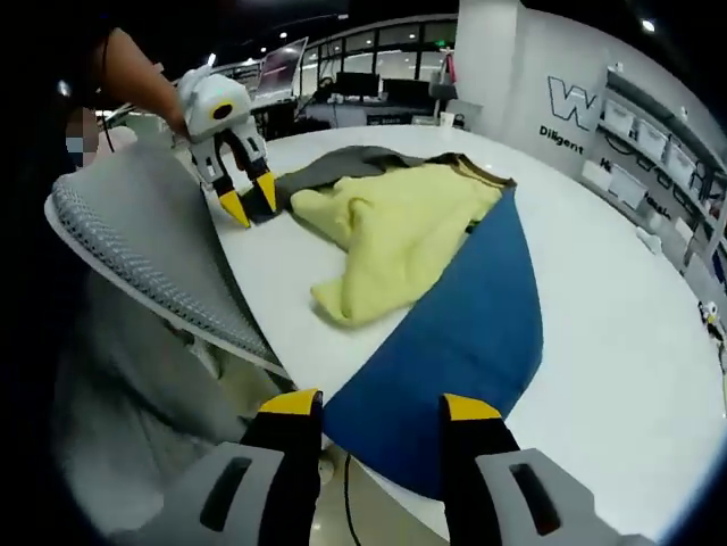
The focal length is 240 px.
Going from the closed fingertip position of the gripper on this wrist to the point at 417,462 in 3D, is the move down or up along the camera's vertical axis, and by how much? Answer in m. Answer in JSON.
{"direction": "down", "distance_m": 0.038}

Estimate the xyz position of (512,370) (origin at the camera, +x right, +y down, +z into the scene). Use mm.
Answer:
(93, 58, 138)

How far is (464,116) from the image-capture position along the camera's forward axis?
73.42 inches

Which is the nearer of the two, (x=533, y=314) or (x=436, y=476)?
(x=436, y=476)

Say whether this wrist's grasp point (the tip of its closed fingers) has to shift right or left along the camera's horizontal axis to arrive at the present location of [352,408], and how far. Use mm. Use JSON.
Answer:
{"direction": "left", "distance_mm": 25}

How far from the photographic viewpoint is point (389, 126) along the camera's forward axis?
0.783 meters

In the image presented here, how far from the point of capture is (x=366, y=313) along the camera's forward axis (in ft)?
0.528

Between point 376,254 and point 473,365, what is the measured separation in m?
0.107

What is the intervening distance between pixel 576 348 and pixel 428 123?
8.211ft

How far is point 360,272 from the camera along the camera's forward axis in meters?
0.176

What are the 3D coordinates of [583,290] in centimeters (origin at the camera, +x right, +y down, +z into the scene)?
(24.5, 0.7, 20.7)

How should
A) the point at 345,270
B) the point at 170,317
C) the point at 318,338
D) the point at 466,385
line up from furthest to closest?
the point at 345,270
the point at 318,338
the point at 466,385
the point at 170,317

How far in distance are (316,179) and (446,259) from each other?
0.212 metres

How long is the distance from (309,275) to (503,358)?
0.162 metres

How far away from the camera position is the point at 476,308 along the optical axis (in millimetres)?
174

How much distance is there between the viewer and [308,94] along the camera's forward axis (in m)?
4.364

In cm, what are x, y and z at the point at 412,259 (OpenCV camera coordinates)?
(3.0, -2.0, 20.0)

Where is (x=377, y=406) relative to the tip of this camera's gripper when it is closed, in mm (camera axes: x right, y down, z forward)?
(-11, 13, -6)

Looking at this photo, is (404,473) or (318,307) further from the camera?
(318,307)

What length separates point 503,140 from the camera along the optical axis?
201.6 centimetres

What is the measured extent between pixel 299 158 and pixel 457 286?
0.412 metres

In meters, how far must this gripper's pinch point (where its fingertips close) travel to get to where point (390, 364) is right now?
0.015

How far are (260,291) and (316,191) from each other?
0.565 feet

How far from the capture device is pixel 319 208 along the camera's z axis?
23.1 centimetres

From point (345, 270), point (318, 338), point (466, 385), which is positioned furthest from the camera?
point (345, 270)

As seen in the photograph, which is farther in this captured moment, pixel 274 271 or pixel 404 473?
pixel 274 271

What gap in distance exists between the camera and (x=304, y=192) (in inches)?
10.37
